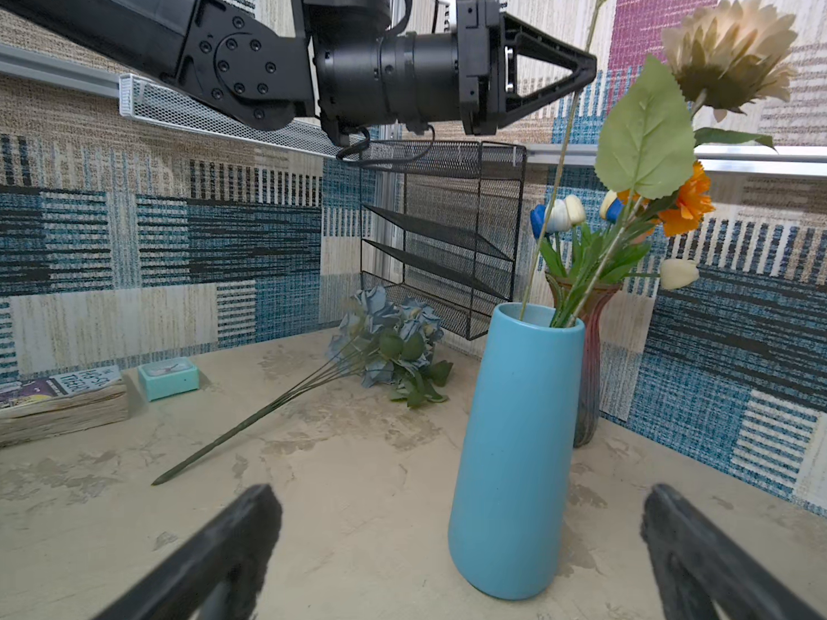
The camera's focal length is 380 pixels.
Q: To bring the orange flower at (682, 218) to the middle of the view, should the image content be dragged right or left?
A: left
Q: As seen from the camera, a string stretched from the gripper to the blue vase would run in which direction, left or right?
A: right
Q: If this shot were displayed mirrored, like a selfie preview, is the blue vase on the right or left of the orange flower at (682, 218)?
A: right
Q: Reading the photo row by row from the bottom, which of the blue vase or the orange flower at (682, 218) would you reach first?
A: the blue vase
